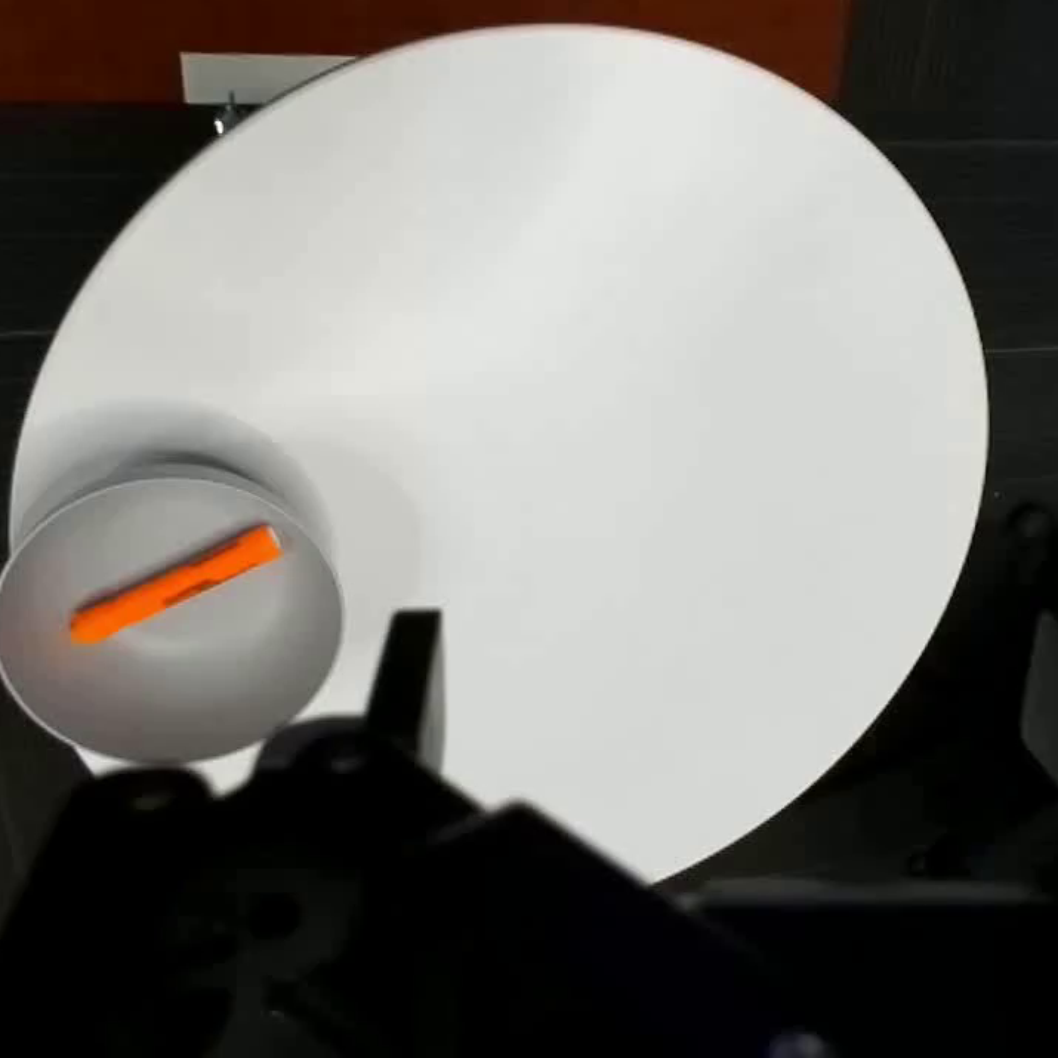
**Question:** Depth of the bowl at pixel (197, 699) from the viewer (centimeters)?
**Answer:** Approx. 61.2 cm

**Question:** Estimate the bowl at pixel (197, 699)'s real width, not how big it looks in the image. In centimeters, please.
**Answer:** Approx. 16.6 cm

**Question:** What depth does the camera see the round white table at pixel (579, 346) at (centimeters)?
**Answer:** Approx. 61.0 cm

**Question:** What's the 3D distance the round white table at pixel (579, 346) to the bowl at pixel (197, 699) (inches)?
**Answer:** Approx. 11.5 in

